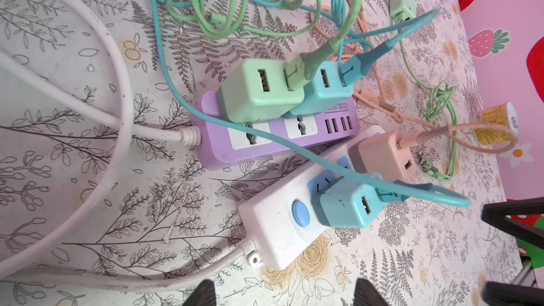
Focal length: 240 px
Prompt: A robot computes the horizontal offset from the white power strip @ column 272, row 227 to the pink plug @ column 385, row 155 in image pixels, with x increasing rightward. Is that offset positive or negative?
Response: positive

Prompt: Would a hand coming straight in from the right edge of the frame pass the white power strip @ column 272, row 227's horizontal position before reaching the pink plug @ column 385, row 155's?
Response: no

